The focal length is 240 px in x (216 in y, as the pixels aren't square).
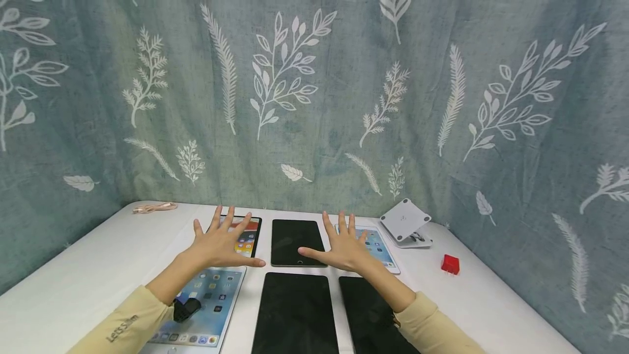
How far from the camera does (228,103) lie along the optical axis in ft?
2.051

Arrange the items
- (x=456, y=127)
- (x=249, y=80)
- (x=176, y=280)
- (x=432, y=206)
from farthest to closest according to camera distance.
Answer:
(x=432, y=206), (x=456, y=127), (x=249, y=80), (x=176, y=280)

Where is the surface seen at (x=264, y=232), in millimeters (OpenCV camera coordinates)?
(-114, 169, 656)

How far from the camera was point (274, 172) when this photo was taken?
0.717m

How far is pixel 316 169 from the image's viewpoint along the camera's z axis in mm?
732

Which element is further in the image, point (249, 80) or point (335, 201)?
point (335, 201)

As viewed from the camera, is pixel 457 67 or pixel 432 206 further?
pixel 432 206

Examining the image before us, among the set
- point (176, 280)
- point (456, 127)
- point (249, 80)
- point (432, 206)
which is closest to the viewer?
point (176, 280)

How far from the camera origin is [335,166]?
731 millimetres

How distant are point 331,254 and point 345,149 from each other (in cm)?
37.4

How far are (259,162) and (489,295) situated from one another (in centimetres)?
65.9

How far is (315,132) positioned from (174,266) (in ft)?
1.585

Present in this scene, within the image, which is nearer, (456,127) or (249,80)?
(249,80)

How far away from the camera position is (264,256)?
0.566 metres

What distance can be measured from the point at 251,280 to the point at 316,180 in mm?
365

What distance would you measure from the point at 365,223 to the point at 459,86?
0.512m

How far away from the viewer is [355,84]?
2.036ft

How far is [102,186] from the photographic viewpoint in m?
0.600

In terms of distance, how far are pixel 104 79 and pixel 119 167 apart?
0.236m

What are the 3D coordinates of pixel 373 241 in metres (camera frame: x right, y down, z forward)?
(0.184, 0.201, 0.674)

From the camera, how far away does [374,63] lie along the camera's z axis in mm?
621

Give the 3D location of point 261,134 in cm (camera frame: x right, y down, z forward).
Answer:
(-12.4, -12.7, 66.5)

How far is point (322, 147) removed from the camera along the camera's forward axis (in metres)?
0.705
